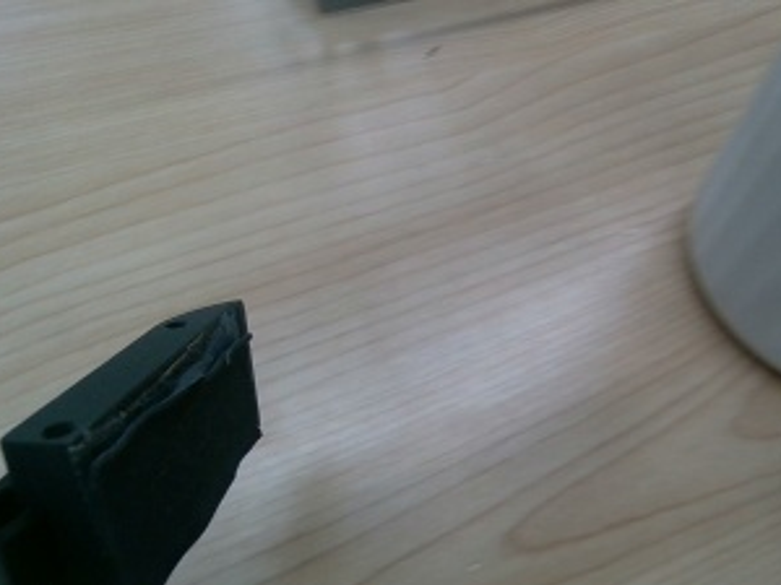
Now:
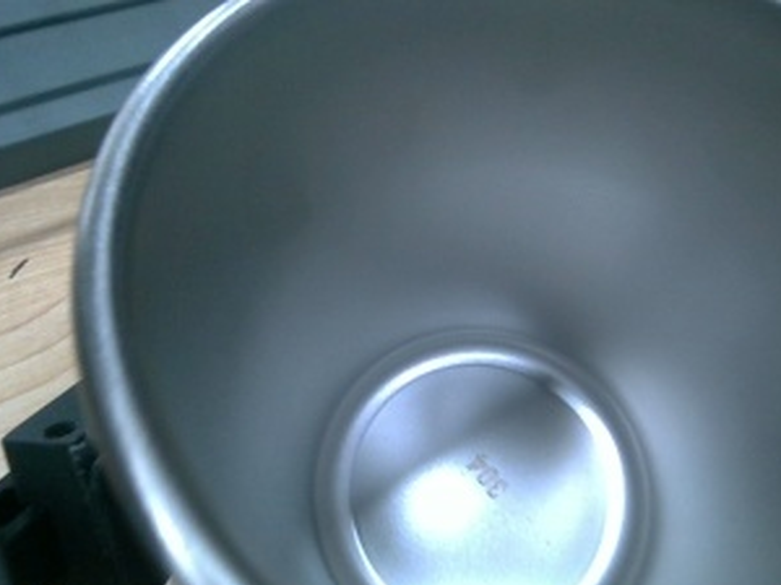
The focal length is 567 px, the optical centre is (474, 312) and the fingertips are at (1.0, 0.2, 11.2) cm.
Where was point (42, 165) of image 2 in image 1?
out of view
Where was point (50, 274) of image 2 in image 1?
[457, 59]
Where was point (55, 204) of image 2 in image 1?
[456, 10]
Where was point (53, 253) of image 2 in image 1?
[456, 45]
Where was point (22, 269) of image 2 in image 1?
[434, 52]
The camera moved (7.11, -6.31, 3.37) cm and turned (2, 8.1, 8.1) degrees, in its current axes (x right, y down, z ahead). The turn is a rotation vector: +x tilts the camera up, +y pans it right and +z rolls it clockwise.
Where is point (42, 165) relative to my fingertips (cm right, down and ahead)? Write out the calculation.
In image 1: out of view, so can't triangulate
Estimated depth ≈ 16.8 cm
Right of the camera = (x - centre x) * depth / focal length = (42 - 474) * 16.8 / 567 = -12.8 cm
Down from the camera = (y - centre y) * depth / focal length = (165 - 312) * 16.8 / 567 = -4.4 cm
Offset = (right, down, depth) - fingertips = (-12.8, -4.4, 16.8) - (1.0, 0.2, 11.2) = (-13.8, -4.6, 5.6) cm
Between the fingers? no
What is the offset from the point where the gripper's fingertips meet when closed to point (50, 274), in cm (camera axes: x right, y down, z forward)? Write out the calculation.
In image 1: (457, 59)
Lens distortion: small
Corrected for the turn = (457, 59) rotated by (-2, -8.1, -8.1) degrees = (342, 88)
Disparity in x = 342 - 50 = 292 px
Pixels from centre = 342 - 474 = -132 px
Depth = (focal length * move right - pixels from centre * move ahead) / disparity = (567 * 7.11 - (-132) * 3.37) / 292 = (4031.37 - (-444.84)) / 292 = 4476.21 / 292 = 15.3 cm
Right of the camera ≈ -11.6 cm
Down from the camera ≈ -1.0 cm
Offset = (right, down, depth) - fingertips = (-11.6, -1.0, 15.3) - (1.0, 0.2, 11.2) = (-12.6, -1.2, 4.1) cm
Between the fingers? no
